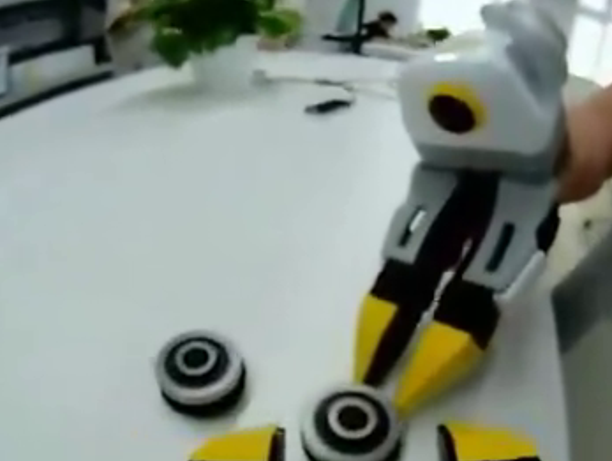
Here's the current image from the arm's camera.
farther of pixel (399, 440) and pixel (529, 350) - pixel (529, 350)
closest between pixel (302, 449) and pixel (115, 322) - pixel (302, 449)
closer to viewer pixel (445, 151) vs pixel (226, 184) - pixel (445, 151)
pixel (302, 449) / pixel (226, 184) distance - 27.6 centimeters
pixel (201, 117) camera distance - 59.9 centimeters
